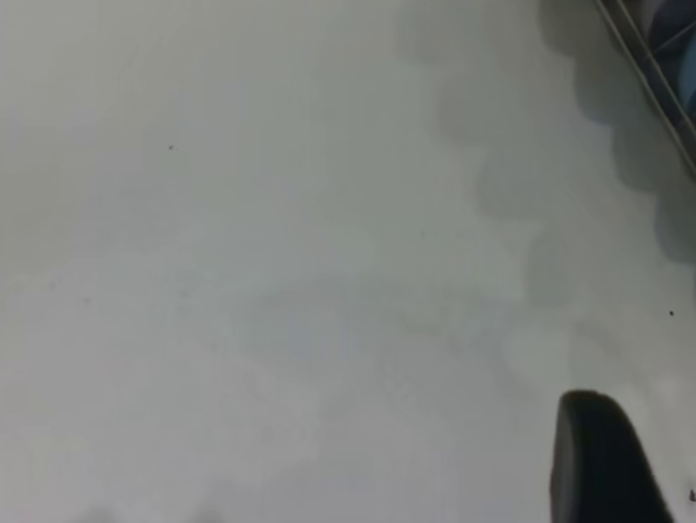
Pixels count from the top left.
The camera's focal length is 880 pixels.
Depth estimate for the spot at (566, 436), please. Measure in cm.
roughly 11.7 centimetres

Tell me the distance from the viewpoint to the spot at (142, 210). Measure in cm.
roughly 28.4 centimetres

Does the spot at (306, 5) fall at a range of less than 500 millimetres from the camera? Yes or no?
yes

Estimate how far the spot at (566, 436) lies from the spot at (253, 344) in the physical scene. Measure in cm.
roughly 17.9 centimetres

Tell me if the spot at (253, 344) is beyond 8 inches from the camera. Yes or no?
yes

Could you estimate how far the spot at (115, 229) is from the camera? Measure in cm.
roughly 27.8 centimetres

